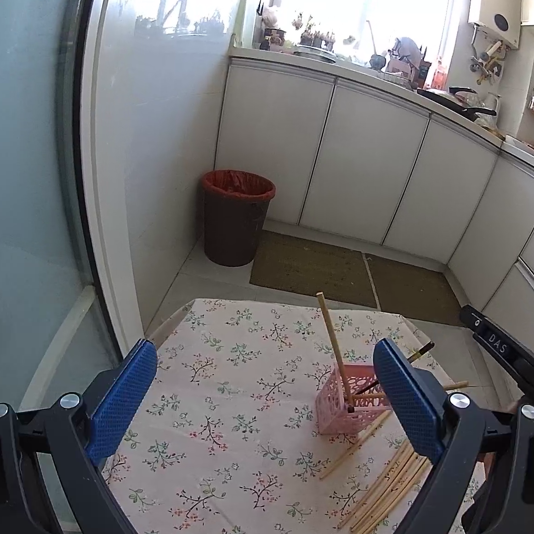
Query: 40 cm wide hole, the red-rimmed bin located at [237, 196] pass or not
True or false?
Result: true
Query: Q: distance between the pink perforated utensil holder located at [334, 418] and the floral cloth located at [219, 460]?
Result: The direct distance between the pink perforated utensil holder located at [334, 418] and the floral cloth located at [219, 460] works out to 16.5 cm.
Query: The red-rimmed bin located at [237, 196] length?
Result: The real-world length of the red-rimmed bin located at [237, 196] comes to approximately 37.2 cm.
